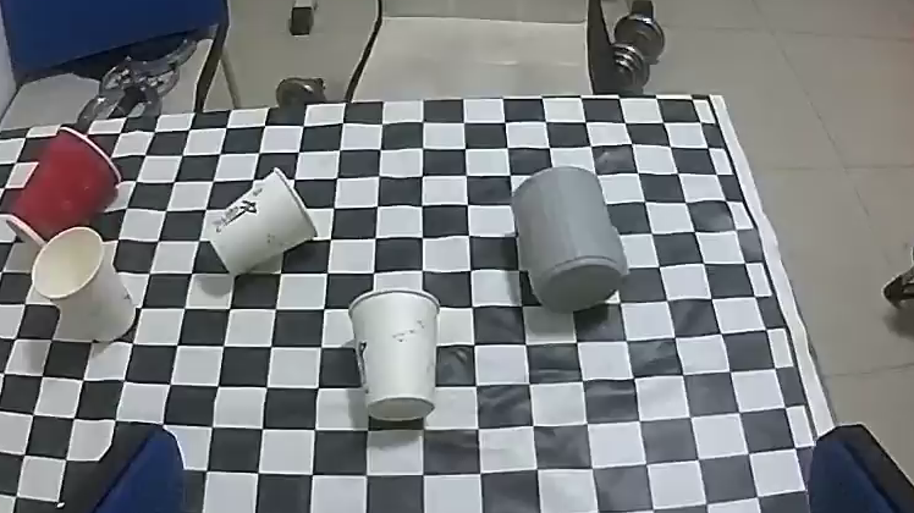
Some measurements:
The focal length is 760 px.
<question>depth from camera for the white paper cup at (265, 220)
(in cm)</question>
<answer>Estimated at 63.6 centimeters.</answer>
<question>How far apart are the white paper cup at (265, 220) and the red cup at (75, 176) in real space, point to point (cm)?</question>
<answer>~21.6 centimeters</answer>
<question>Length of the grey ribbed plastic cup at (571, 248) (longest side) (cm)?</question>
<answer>12.3 centimeters, roughly.</answer>
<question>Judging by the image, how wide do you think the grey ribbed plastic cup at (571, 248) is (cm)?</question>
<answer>It measures about 8.3 centimeters.</answer>
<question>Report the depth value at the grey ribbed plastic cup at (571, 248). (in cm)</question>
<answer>61.4 centimeters, roughly.</answer>
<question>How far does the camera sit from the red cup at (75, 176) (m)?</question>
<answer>It's 0.658 meters away.</answer>
